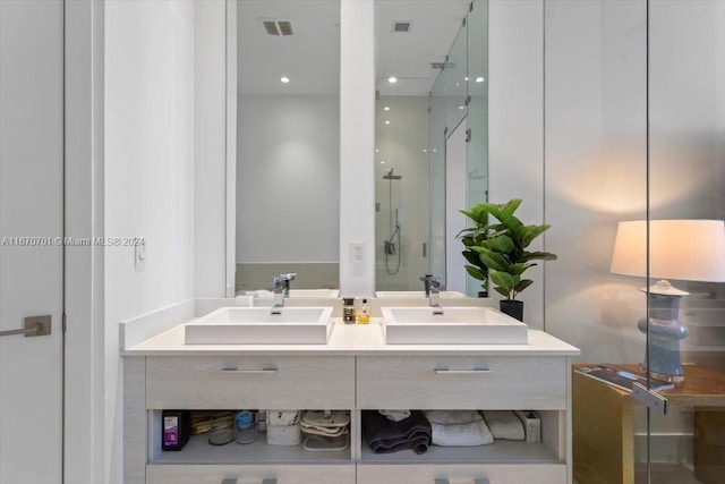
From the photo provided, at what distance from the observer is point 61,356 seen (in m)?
1.14

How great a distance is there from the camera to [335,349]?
1281mm

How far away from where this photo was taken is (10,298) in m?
1.10

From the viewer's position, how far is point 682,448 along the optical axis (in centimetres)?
123

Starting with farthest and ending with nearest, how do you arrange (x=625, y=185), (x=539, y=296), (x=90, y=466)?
(x=539, y=296)
(x=625, y=185)
(x=90, y=466)

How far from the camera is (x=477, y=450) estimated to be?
137cm

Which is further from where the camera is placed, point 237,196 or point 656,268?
point 237,196

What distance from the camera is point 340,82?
76.1 inches

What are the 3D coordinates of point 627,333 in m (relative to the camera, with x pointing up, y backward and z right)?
(-0.37, -1.49, 1.05)

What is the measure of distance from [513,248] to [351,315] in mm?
783

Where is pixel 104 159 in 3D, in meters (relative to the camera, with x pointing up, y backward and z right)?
(0.26, -1.18, -0.81)

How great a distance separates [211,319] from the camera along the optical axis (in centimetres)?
156

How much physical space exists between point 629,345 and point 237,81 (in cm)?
214

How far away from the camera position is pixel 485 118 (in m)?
1.96

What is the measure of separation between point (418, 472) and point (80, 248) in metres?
1.31

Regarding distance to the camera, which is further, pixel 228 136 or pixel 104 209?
pixel 228 136

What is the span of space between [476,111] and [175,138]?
1486mm

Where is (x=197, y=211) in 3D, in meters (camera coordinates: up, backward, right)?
(0.16, -1.90, -0.84)

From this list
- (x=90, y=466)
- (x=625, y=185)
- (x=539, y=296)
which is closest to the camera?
(x=90, y=466)

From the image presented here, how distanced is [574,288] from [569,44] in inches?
46.1

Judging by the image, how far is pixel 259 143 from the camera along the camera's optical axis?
1.94 metres

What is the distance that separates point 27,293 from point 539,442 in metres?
1.81

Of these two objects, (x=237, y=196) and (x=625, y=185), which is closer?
(x=625, y=185)
